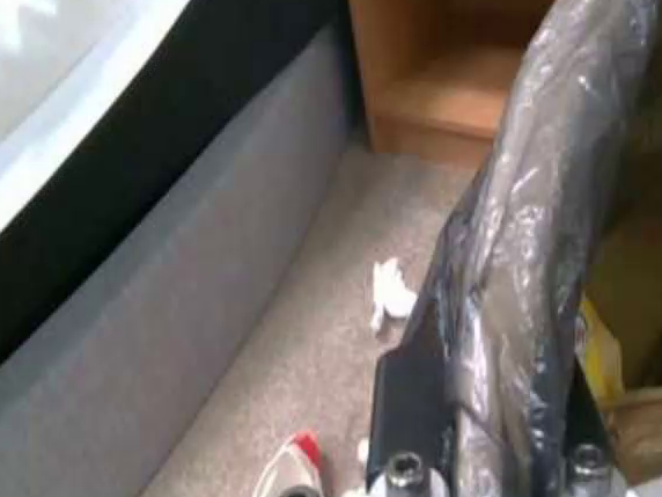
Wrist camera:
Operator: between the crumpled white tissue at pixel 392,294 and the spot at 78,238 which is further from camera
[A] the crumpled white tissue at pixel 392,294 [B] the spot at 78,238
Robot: A
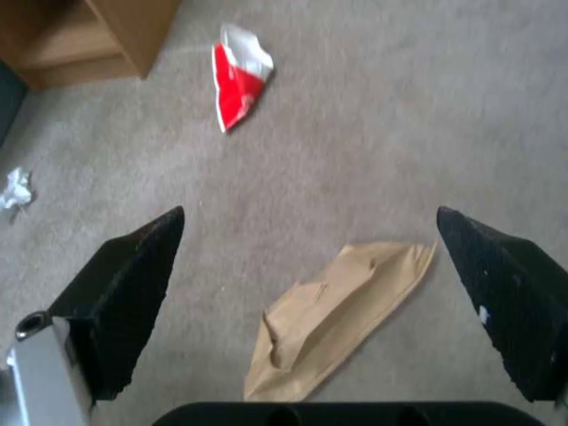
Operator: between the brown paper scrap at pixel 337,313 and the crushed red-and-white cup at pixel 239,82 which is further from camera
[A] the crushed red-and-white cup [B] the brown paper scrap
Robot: A
